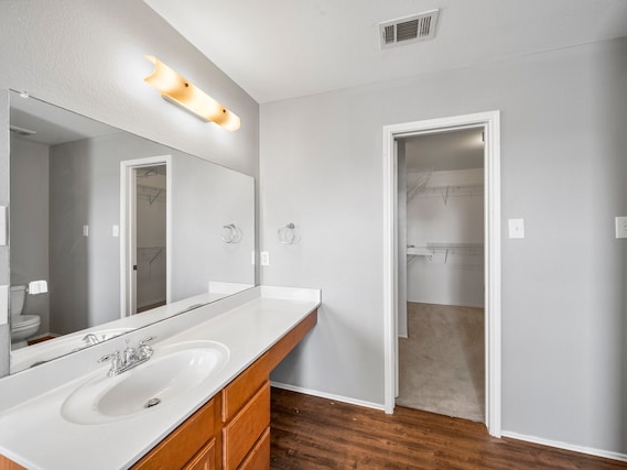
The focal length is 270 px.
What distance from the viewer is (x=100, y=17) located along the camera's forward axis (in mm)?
1118

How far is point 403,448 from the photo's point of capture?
1583 mm

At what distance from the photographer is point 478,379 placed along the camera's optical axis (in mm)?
2298

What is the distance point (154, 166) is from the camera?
1.37 meters

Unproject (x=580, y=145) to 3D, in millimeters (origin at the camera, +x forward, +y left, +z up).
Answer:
(1523, -1567, 523)

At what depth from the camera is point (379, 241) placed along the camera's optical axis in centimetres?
191

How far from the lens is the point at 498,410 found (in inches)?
65.6

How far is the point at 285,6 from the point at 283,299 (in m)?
1.84

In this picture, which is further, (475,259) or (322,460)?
(475,259)

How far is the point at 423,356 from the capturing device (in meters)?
2.77

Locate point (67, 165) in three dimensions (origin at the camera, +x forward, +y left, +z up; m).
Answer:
(1.07, 0.96, 0.27)

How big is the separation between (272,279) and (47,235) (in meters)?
1.41

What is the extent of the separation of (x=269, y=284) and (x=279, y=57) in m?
1.62

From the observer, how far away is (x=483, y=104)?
1.69 meters

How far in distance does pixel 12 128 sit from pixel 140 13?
81 centimetres

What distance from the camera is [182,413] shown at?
0.81 metres

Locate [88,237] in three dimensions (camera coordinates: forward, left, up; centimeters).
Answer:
(114, 93, -1)

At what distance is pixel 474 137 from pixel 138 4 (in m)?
3.16

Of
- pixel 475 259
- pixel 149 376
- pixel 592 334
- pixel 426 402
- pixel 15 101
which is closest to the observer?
pixel 15 101

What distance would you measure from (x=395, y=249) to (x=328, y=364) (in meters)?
1.03

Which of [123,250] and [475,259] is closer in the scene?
[123,250]

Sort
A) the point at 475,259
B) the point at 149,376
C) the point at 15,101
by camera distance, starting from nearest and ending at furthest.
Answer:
the point at 15,101 → the point at 149,376 → the point at 475,259

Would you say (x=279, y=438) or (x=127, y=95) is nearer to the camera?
(x=127, y=95)
